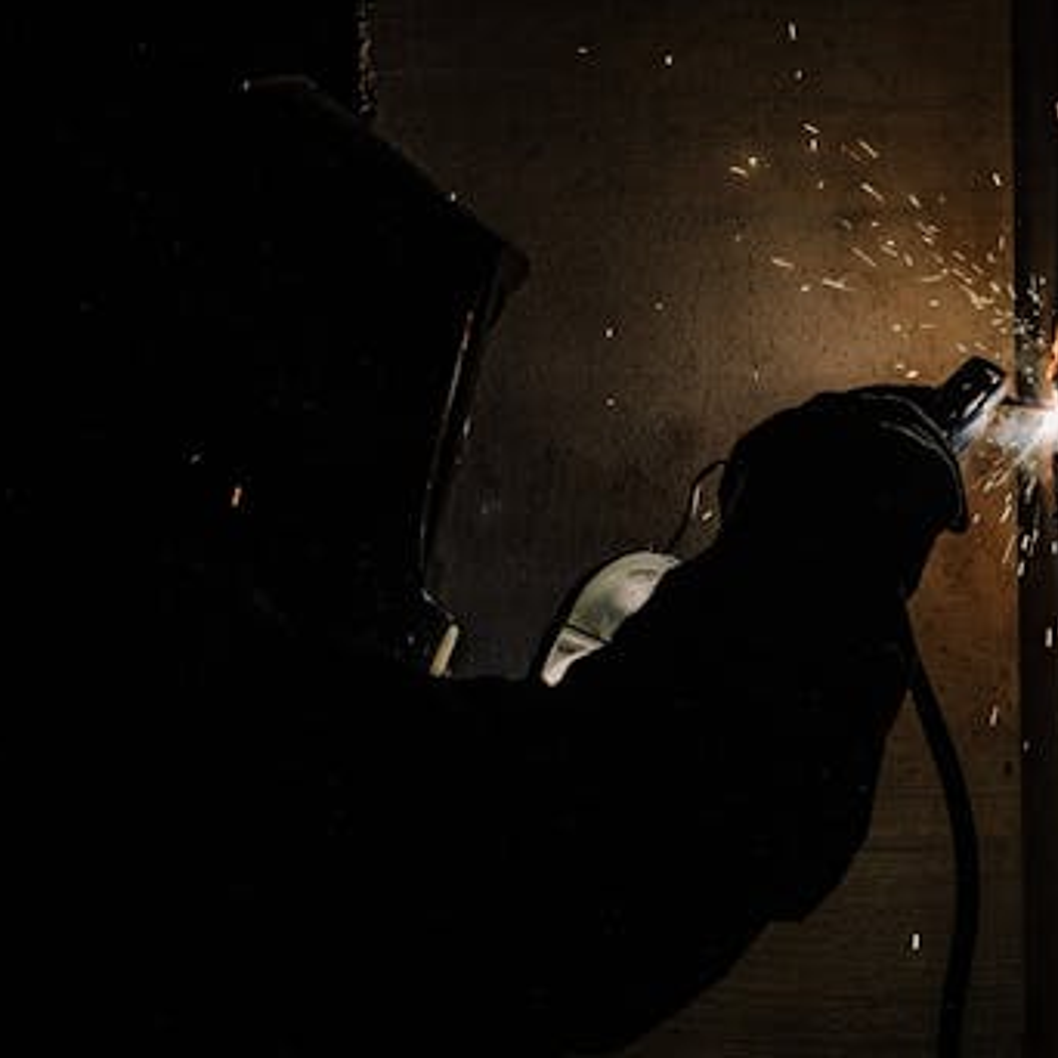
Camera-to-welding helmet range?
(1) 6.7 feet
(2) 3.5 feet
2
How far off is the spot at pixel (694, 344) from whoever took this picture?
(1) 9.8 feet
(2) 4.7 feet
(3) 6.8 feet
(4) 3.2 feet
2
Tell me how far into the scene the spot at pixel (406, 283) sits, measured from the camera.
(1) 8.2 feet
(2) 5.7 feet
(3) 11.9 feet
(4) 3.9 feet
4
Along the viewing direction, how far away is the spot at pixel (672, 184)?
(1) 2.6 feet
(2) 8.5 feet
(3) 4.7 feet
3
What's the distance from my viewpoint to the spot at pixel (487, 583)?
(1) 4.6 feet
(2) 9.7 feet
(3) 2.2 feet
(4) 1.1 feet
1
